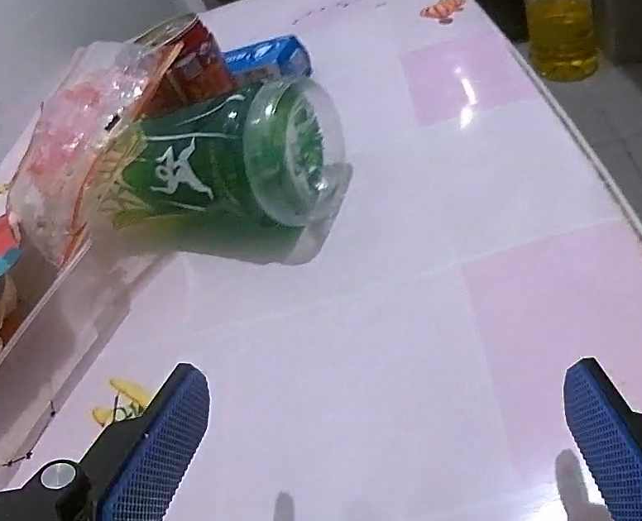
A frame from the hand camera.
Prompt: Does pixel column 466, row 445 or pixel column 189, row 349 sit farther from the camera?
Response: pixel column 189, row 349

Prompt: Not the pixel distance, the real one: how far is pixel column 621, row 32 from pixel column 189, row 349 (meters)?
Response: approx. 1.141 m

Prompt: Could you check if pixel column 74, row 361 is closer to the camera than 0.14 m?
Response: nope

Prompt: Let me know whether pixel column 621, row 32 is farther from the camera than 0.5 m.
Response: yep

Prompt: Is the distance from the camera to pixel column 157, row 225 greater than the distance to pixel column 442, row 265?
Response: yep

Prompt: Depth to pixel column 409, row 313, please. Use meters.
Response: approx. 0.201 m

